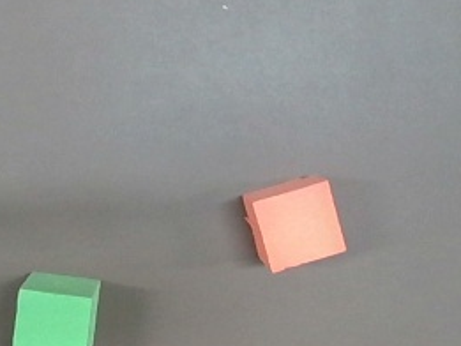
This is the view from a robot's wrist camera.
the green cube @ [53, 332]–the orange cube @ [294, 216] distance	20.9 cm
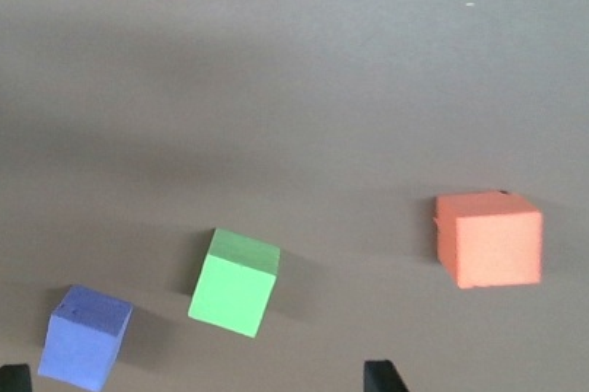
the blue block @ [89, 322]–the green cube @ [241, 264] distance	14.5 cm
